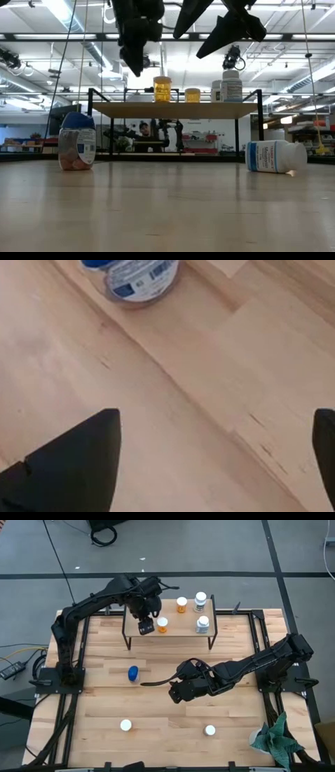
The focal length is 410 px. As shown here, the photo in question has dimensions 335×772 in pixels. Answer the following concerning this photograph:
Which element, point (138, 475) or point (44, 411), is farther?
point (44, 411)

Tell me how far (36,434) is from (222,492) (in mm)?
152

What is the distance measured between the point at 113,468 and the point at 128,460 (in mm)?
209

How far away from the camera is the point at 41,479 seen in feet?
0.226

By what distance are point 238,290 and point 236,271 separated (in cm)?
1.9

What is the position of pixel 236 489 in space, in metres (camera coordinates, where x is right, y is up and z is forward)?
(0.047, -0.069, 0.281)

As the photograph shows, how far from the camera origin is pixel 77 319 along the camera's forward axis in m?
0.357

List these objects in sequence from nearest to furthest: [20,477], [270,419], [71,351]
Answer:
[20,477] < [270,419] < [71,351]

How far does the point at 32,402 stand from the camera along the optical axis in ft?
1.115

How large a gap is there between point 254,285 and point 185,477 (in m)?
0.159

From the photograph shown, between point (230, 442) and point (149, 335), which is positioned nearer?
point (230, 442)

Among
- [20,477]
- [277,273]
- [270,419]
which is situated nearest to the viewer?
[20,477]

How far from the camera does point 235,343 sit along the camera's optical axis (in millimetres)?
316

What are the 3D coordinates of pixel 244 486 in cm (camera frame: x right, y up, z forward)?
(5.2, -6.7, 28.0)

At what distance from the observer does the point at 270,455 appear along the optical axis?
0.282m

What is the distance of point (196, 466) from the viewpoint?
29.2cm

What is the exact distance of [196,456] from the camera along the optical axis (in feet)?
0.965

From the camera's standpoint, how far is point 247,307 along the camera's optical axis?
32.3cm

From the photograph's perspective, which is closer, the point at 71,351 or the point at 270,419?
the point at 270,419

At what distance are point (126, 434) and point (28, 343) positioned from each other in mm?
126

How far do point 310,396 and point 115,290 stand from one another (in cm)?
16.3

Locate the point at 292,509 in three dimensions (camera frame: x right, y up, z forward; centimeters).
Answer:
(8.1, -7.9, 26.8)

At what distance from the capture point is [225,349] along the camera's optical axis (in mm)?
316
